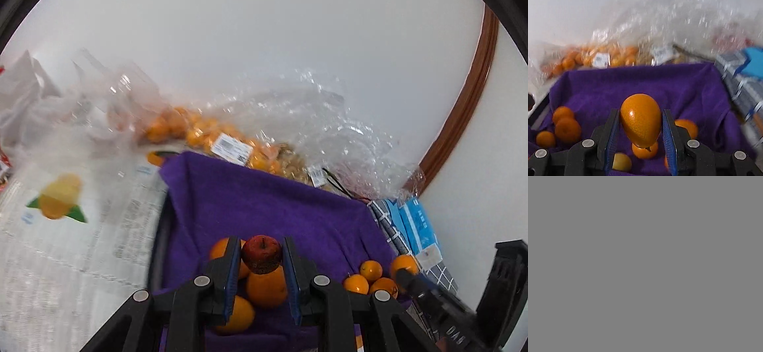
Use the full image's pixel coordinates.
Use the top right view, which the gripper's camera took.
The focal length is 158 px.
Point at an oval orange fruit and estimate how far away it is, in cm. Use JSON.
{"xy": [641, 121], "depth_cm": 10.5}
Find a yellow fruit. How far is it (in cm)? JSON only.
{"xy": [622, 161], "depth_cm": 15.8}
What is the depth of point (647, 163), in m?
0.172
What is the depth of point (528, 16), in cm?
48.3
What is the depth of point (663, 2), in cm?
36.9
